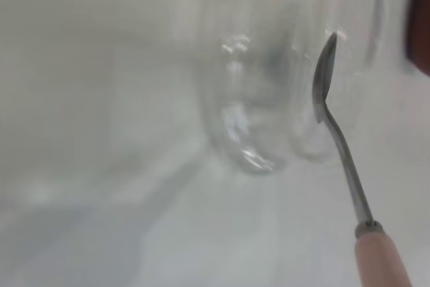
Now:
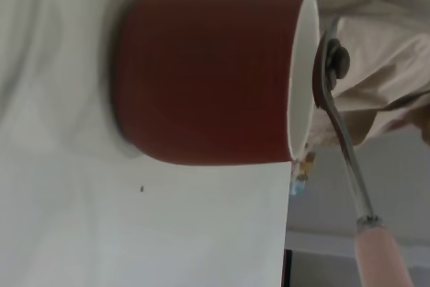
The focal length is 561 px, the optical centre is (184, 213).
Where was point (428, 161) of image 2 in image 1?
out of view
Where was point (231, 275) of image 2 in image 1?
[416, 241]
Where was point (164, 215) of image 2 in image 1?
[399, 144]
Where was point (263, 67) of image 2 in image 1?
out of view
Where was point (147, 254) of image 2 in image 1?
[383, 173]
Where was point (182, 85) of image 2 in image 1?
out of view
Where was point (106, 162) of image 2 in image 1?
[386, 66]
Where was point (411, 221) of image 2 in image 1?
out of view
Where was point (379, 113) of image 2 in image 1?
out of view
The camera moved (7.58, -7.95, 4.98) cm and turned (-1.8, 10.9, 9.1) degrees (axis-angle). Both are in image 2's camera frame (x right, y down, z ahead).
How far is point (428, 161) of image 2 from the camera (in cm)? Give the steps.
In image 1: out of view, so can't triangulate
Estimated depth ≈ 158.8 cm
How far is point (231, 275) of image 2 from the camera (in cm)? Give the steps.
In image 1: (416, 241)
Lens distortion: small
Without the rotation = (416, 241) rotated by (1.8, -10.9, -9.1) degrees = (299, 196)
Shift in y = 196 - 275 = -79 px
Pixels from centre = 196 - 213 = -17 px
Depth = (focal length * move down - pixels from centre * move ahead) / shift = (561 * (-7.95) - (-17) * 4.98) / (-79) = (-4459.95 - (-84.66)) / (-79) = -4375.29 / (-79) = 55.4 cm
